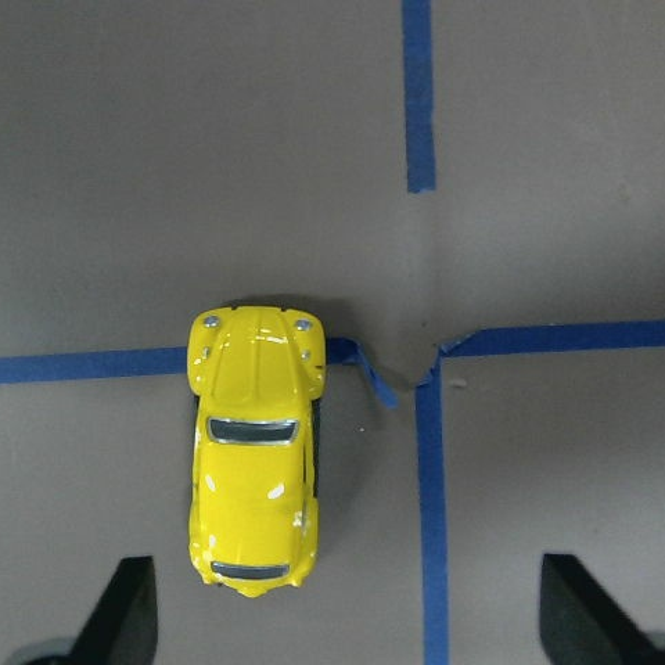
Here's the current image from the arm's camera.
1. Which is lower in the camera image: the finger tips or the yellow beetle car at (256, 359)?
In the camera image, the finger tips appear lower than the yellow beetle car at (256, 359).
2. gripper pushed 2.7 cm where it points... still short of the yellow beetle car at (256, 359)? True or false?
true
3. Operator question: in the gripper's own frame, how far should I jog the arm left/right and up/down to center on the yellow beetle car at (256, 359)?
The in-plane displacement from the gripper axis to the yellow beetle car at (256, 359) amounts to 2.7 cm to the left and 4.3 cm up.
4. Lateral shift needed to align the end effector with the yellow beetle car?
2.7 cm to the left to line up with the yellow beetle car.
